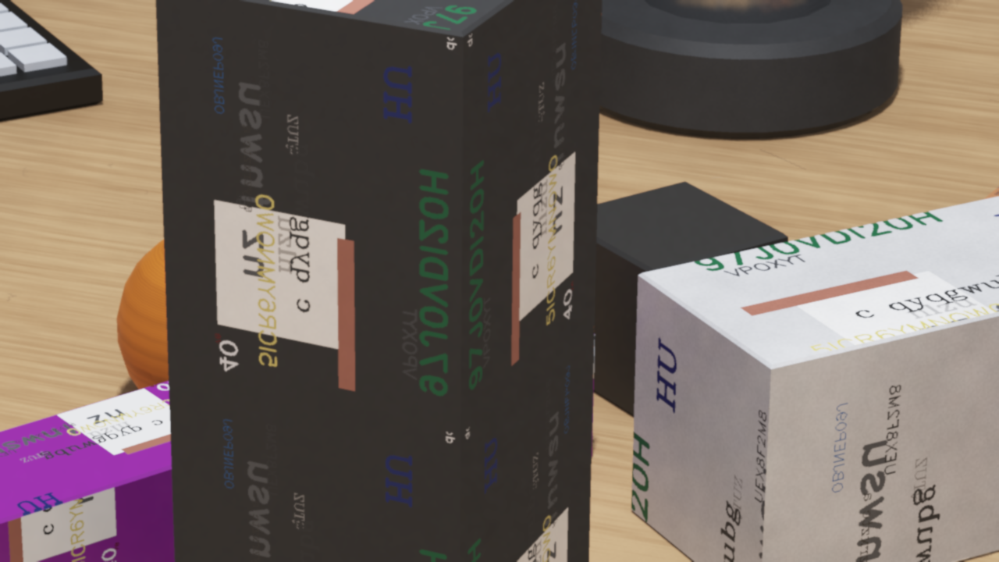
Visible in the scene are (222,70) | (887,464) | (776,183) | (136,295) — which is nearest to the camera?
(222,70)

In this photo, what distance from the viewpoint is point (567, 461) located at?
78.7 cm

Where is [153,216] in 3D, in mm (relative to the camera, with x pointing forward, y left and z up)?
(1101, 114, 21)

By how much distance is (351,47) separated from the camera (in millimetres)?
699

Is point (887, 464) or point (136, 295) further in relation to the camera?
point (136, 295)

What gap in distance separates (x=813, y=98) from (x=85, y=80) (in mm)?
257

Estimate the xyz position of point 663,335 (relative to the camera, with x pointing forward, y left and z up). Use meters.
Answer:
(0.879, -0.043, -0.014)

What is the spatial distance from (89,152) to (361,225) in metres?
0.453

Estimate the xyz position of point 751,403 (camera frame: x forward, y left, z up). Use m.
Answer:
(0.845, -0.064, -0.031)

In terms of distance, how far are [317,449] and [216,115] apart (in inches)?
3.10

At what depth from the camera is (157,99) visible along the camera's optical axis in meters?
1.199

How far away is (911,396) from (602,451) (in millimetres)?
118

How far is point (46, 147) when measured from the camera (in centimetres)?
115.6

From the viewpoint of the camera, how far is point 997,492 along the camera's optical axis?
887mm

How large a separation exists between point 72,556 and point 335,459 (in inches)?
4.96

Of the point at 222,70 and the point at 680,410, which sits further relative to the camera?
the point at 680,410

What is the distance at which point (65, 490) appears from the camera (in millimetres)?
837

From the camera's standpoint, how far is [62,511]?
2.734 feet

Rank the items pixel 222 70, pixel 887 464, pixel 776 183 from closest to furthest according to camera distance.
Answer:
pixel 222 70 → pixel 887 464 → pixel 776 183

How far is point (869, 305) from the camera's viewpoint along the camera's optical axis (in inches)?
34.13

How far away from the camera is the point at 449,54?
27.15 inches

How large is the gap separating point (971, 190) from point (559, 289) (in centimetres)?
39.5
